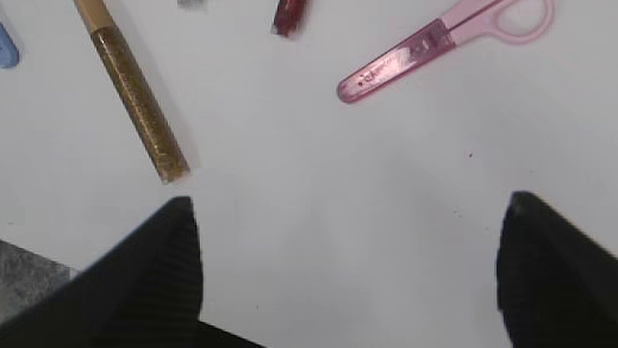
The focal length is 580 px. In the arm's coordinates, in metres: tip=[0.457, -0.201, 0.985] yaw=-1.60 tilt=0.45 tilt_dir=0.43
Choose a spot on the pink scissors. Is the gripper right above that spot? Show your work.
Pink scissors: pixel (450, 39)
Spot straight below the gripper: (416, 125)
Offset right in the image ≈ 0.018 m
Offset up in the image ≈ 0.047 m
Image right, in the arm's axes = (cos(yaw), sin(yaw)) = (cos(-1.60), sin(-1.60)) = (-0.029, -1.000)
Image up, in the arm's axes = (-sin(yaw), cos(yaw)) = (1.000, -0.029)
Move = offset right · image right + offset up · image up = 0.018 · (-0.029, -1.000) + 0.047 · (1.000, -0.029) = (0.046, -0.019) m
New position = tip + move = (0.457, -0.201) + (0.046, -0.019) = (0.503, -0.220) m
Length of the move = √(0.046² + (-0.019)²) = 0.050 m
Lined up (within 0.02 m)? 0.050 ≥ 0.02, so no
